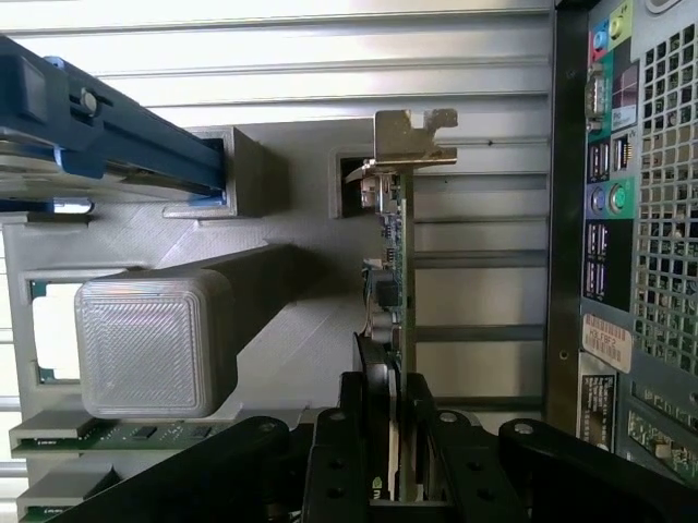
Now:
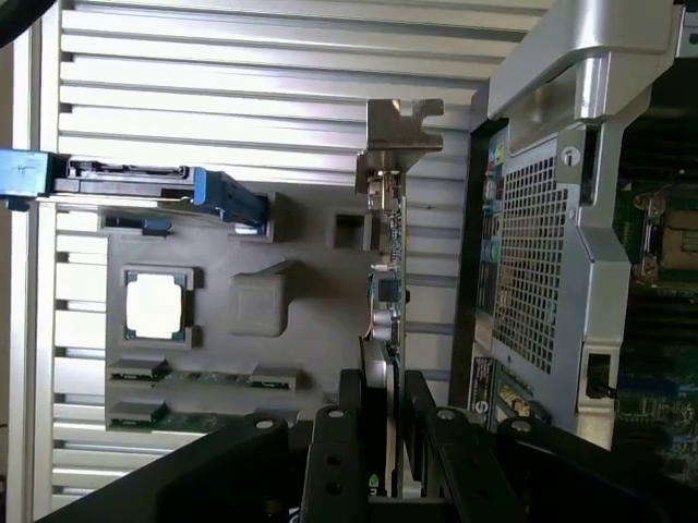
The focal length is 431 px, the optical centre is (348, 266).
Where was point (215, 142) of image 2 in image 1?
[148, 71]
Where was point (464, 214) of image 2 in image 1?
[551, 148]
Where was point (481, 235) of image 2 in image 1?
[582, 179]
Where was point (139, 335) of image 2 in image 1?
[58, 376]
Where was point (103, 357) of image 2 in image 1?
[19, 409]
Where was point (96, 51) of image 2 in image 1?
out of view
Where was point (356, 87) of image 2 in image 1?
out of view
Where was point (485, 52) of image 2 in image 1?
out of view
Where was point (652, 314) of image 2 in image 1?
out of view
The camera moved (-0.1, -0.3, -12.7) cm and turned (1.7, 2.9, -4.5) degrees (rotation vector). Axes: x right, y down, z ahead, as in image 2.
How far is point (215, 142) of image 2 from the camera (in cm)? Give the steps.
In image 1: (148, 71)
Lens distortion: small
Without the rotation = (148, 71) rotated by (-1.7, -2.9, 4.5) degrees = (140, 66)
Disparity in y = 66 - 142 = -76 px
Pixels from centre = 66 - 266 = -200 px
Depth = (focal length × move down - pixels from centre × move ahead) / disparity = (431 × (-0.3) - (-200) × (-12.7)) / (-76) = (-129.3 - 2540) / (-76) = -2669.3 / (-76) = 35.1 cm
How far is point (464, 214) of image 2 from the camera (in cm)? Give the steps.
In image 1: (551, 148)
Lens distortion: small
Without the rotation = (551, 148) rotated by (-1.7, -2.9, 4.5) degrees = (531, 179)
Disparity in x = 531 - 464 = 67 px
Pixels from centre = 531 - 348 = 183 px
Depth = (focal length × move right - pixels from centre × move ahead) / disparity = (431 × (-0.1) - 183 × (-12.7)) / 67 = (-43.1 - (-2324.1)) / 67 = 2281 / 67 = 34.0 cm
